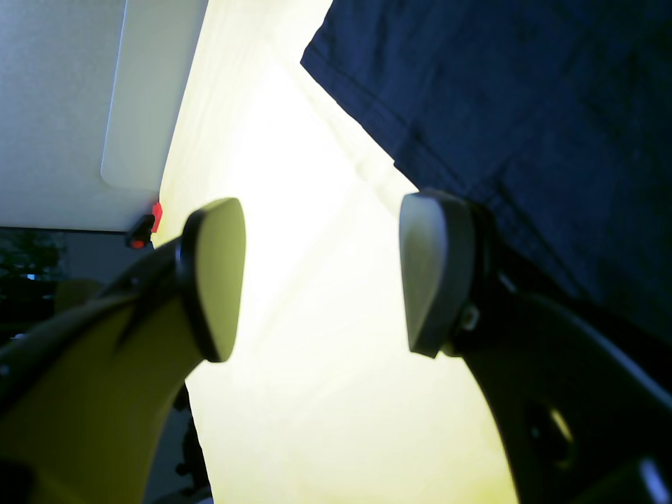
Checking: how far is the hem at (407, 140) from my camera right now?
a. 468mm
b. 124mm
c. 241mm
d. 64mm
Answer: c.
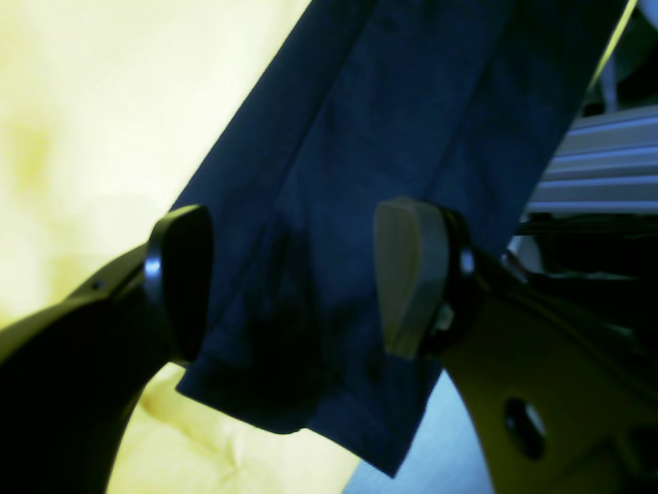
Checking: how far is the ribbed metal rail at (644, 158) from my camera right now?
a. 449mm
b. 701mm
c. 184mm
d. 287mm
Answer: d.
